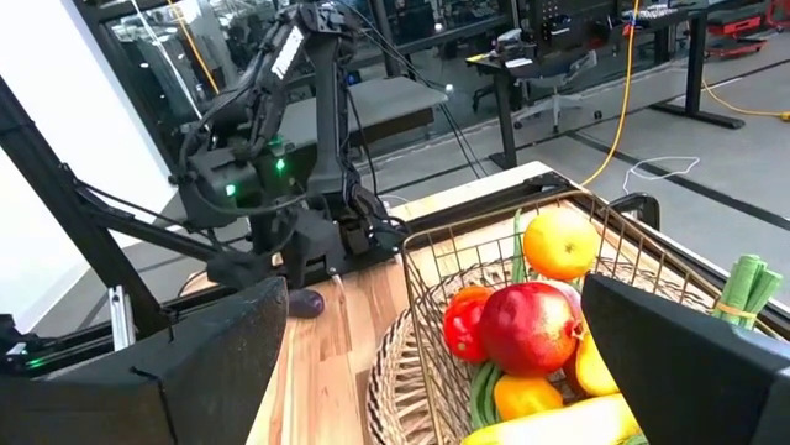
Q1. Which direction in the image, down or up, should the red pomegranate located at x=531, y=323 be moved toward the round orange located at x=561, y=242?
A1. up

Q2. Quick check: is the red pomegranate too wide for fingers that open to 20 centimeters? (Y/N)
A2. N

